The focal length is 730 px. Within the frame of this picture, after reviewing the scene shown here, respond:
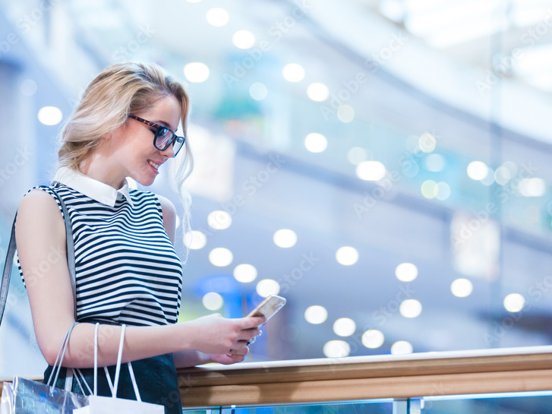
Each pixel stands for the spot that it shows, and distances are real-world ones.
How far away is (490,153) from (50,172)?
417 inches

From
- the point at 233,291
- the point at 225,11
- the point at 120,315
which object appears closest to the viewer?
the point at 120,315

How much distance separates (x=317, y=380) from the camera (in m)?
1.23

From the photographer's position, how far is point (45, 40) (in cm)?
697

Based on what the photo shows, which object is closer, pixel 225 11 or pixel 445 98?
pixel 225 11

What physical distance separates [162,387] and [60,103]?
638 centimetres

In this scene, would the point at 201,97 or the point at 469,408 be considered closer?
the point at 469,408

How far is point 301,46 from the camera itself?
1053cm

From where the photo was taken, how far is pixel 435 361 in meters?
1.13

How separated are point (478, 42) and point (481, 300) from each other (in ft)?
13.9

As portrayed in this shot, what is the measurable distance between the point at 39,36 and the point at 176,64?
8.09ft

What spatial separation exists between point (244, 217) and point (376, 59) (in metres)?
2.94

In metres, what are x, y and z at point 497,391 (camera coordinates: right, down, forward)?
(0.34, 0.28, 1.11)

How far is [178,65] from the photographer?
917cm

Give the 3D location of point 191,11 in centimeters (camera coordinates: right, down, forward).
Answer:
(-106, -246, 927)

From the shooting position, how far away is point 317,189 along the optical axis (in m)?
10.8

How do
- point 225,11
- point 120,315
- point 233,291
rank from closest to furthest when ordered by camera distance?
point 120,315
point 225,11
point 233,291

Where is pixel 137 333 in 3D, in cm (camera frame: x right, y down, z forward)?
(-20, 19, 108)

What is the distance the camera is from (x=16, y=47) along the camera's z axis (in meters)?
6.55

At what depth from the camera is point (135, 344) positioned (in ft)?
3.53

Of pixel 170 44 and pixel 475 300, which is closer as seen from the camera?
pixel 170 44

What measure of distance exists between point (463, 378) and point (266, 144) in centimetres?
891

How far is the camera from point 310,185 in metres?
10.8
